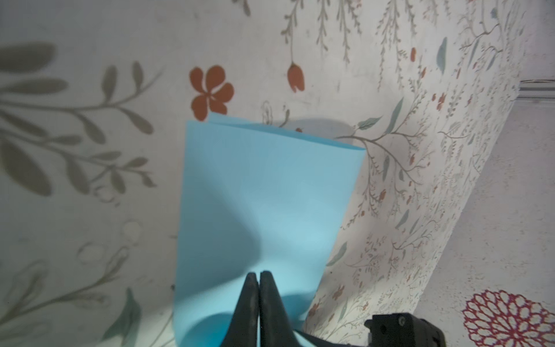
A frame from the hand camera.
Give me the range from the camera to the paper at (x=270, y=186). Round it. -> 0.09 m
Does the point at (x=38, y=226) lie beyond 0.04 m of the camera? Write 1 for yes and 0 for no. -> 1
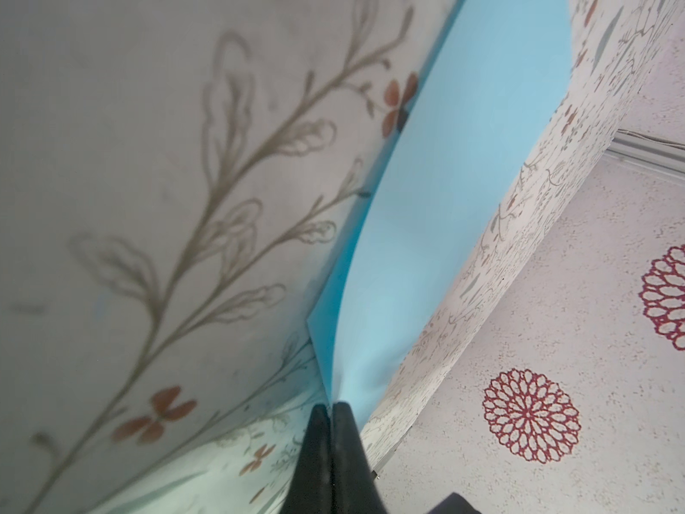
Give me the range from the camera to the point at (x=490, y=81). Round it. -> 0.08 m
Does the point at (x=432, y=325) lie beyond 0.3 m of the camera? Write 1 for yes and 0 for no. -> 0
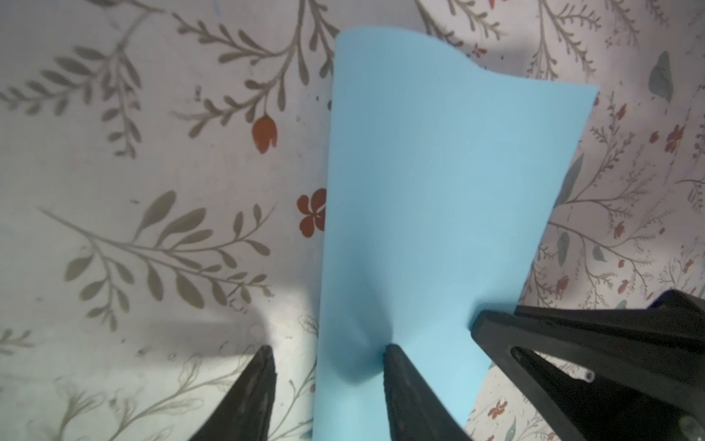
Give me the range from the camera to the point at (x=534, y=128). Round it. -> 0.10 m
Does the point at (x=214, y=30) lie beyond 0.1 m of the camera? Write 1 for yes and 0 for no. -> 0
